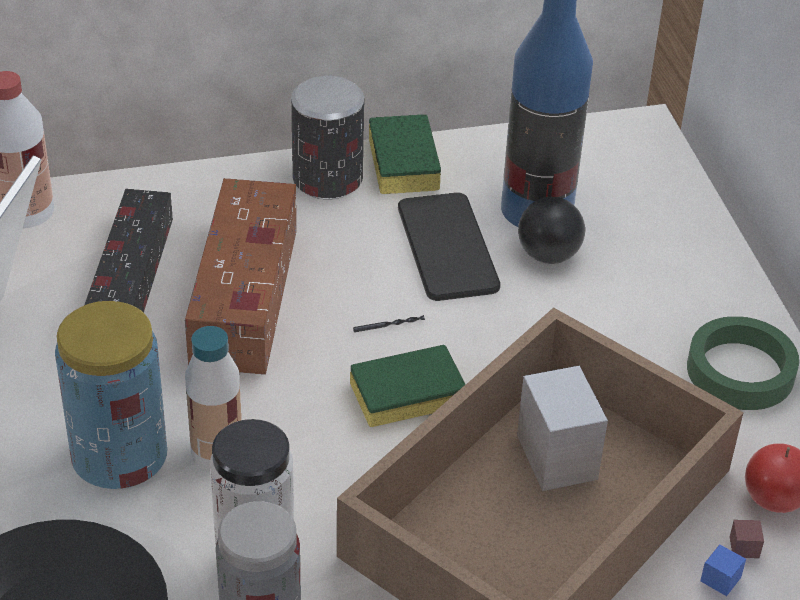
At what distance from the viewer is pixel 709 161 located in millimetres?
1867

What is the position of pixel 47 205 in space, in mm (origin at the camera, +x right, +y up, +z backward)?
(-357, 96, -1701)

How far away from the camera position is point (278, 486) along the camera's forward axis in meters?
1.28

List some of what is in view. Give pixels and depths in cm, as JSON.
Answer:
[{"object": "jar", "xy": [111, 394], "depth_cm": 136.5}]

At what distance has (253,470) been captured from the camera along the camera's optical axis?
1.27m

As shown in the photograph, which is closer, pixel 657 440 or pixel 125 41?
pixel 657 440

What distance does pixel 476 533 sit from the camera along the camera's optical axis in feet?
4.67

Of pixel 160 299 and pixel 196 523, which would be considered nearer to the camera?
pixel 196 523

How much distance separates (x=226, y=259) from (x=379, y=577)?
1.201 feet

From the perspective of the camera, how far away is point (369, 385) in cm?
151.6

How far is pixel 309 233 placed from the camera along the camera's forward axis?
1707 mm

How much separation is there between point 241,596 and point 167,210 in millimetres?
557

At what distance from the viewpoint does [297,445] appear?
1.49 metres

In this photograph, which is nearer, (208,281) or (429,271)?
(208,281)

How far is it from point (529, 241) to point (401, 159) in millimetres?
186

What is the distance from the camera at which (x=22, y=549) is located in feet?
4.53

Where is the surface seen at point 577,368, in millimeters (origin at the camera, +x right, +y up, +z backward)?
(155, -60, -1463)

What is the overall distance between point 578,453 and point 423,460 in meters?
0.13
